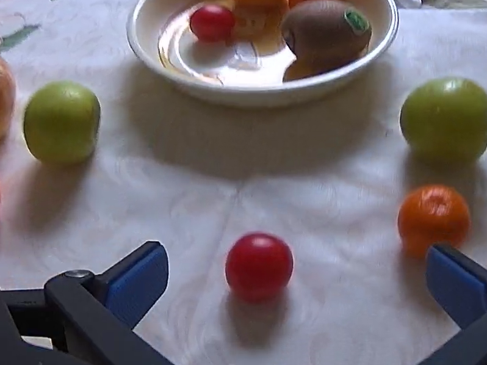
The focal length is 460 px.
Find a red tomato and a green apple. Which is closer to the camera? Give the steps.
Red tomato: pixel (258, 259), depth ≈ 19.4 cm
Green apple: pixel (445, 119), depth ≈ 23.4 cm
Comparison: 19.4 < 23.4
Closer: red tomato
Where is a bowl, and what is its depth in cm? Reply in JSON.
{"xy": [245, 72], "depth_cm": 30.9}
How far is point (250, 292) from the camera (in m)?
0.194
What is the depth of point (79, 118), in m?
0.237
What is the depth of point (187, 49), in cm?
32.8
